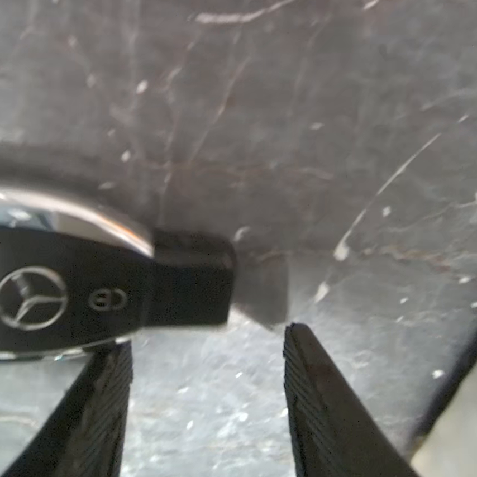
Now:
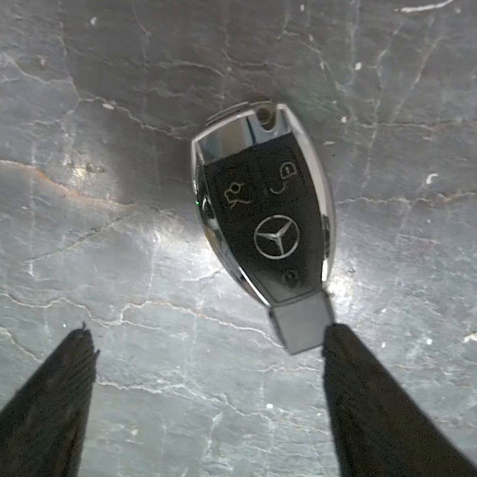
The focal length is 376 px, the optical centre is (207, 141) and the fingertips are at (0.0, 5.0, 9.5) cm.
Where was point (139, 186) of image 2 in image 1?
out of view
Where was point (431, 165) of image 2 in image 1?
[240, 217]
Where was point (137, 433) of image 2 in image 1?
out of view
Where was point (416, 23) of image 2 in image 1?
[217, 38]
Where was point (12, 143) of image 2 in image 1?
out of view
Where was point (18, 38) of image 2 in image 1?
out of view
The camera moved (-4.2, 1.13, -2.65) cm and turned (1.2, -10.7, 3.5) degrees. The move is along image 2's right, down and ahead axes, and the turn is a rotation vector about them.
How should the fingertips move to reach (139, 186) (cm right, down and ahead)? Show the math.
In image 1: out of view, so can't triangulate
Depth by eye ≈ 11.6 cm
Right of the camera = (x − centre x) × depth ÷ focal length = (139 − 207) × 11.6 ÷ 376 = -2.1 cm
Down from the camera = (y − centre y) × depth ÷ focal length = (186 − 141) × 11.6 ÷ 376 = 1.4 cm
From the fingertips = (right, down, depth) − fingertips = (-2.1, 1.4, 11.6) − (0.0, 5.0, 9.5) = (-2.1, -3.6, 2.1) cm
Between the fingers? no
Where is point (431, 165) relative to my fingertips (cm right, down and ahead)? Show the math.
In image 1: (240, 217)
Lens distortion: small
Corrected for the turn = (240, 217) rotated by (-1.2, 10.7, -3.5) degrees = (318, 224)
Shift in x = 318 − 431 = -113 px
Pixels from centre = 318 − 207 = 111 px
Depth = (focal length × move right − pixels from centre × move ahead) ÷ shift = (376 × (-4.2) − 111 × (-2.65)) ÷ (-113) = (-1579.2 − (-294.15)) ÷ (-113) = -1285.05 ÷ (-113) = 11.4 cm
Right of the camera = (x − centre x) × depth ÷ focal length = (431 − 207) × 11.4 ÷ 376 = 6.8 cm
Down from the camera = (y − centre y) × depth ÷ focal length = (165 − 141) × 11.4 ÷ 376 = 0.7 cm
From the fingertips = (right, down, depth) − fingertips = (6.8, 0.7, 11.4) − (0.0, 5.0, 9.5) = (6.8, -4.3, 1.9) cm
Between the fingers? no
